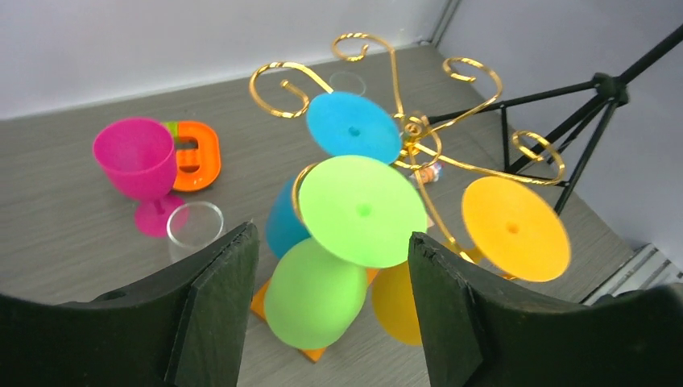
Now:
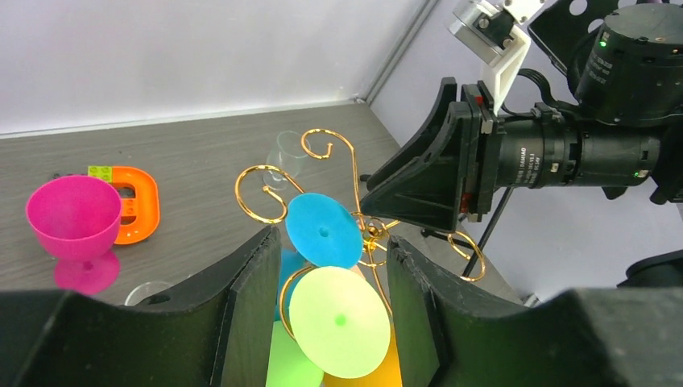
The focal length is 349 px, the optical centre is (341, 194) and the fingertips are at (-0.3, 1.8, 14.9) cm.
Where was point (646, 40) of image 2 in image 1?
out of view
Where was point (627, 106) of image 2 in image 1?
out of view
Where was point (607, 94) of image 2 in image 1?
out of view
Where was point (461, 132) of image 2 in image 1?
out of view
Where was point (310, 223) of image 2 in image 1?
[337, 121]
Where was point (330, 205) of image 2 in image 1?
[363, 105]
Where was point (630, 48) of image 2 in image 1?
out of view
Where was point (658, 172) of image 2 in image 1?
out of view
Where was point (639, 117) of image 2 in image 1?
out of view
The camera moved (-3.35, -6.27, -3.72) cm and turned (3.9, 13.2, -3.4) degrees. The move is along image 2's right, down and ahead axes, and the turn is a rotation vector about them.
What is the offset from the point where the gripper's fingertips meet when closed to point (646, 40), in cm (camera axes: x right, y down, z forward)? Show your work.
Match in image 1: out of view, so can't triangulate
Depth ≈ 18.6 cm
Right of the camera ≈ 16.5 cm
Down from the camera ≈ -8.3 cm
Offset = (right, down, depth) - fingertips = (16.5, -8.3, 18.6) - (-0.3, 1.8, 14.9) = (16.8, -10.1, 3.7) cm
Between the fingers? no
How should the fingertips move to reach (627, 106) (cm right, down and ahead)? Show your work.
Match in image 1: out of view, so can't triangulate
Depth ≈ 21.3 cm
Right of the camera ≈ 17.7 cm
Down from the camera ≈ -5.4 cm
Offset = (right, down, depth) - fingertips = (17.7, -5.4, 21.3) - (-0.3, 1.8, 14.9) = (18.0, -7.2, 6.4) cm
Between the fingers? no
